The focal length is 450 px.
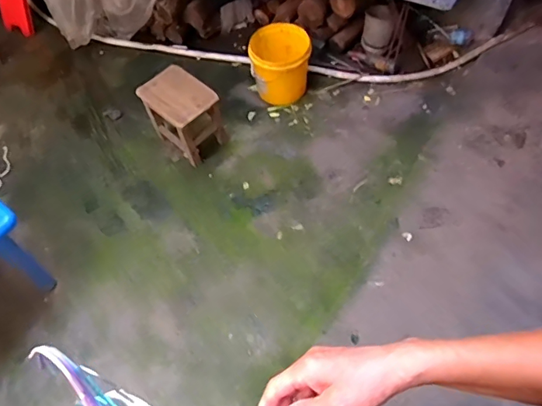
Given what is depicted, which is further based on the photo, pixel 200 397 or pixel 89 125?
pixel 89 125

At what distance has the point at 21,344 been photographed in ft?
4.75

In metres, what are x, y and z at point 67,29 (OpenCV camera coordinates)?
(-0.959, -0.817, 2.032)

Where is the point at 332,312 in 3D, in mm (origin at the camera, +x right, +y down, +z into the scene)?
(192, 348, 1459)

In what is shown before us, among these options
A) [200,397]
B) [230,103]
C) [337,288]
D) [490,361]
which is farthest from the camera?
[230,103]

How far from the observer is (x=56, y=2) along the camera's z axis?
1958 millimetres

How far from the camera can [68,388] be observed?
1.40 meters

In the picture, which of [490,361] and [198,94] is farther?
[198,94]

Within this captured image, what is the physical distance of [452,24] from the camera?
1.92 meters

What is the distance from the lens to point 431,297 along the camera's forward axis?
4.780 feet

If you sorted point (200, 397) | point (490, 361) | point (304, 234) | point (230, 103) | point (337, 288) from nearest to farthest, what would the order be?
point (490, 361) → point (200, 397) → point (337, 288) → point (304, 234) → point (230, 103)

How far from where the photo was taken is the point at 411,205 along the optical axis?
165.2 cm

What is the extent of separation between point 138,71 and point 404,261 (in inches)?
54.74

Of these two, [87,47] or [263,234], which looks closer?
[263,234]

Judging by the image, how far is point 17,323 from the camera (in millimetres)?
1484

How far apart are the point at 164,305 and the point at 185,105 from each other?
717 mm

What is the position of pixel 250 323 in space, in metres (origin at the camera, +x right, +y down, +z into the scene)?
(-0.072, 0.400, 1.503)

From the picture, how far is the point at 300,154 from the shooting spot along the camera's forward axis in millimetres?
1858

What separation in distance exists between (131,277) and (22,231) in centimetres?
50.8

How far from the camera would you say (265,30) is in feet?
5.96

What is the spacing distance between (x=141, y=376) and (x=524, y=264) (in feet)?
4.11

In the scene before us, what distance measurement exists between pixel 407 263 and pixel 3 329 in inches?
53.80

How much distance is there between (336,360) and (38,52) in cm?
229.7
